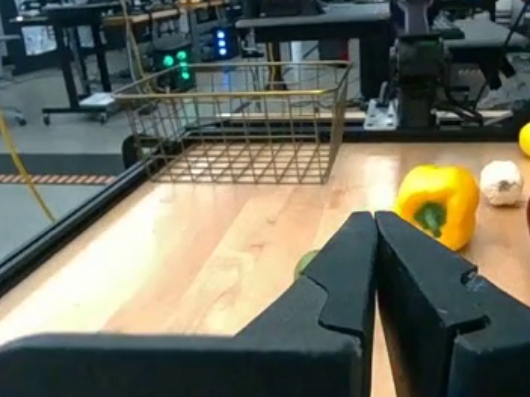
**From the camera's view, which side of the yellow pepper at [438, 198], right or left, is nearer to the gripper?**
left

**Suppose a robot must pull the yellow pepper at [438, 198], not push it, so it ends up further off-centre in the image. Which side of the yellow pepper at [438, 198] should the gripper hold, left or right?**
right

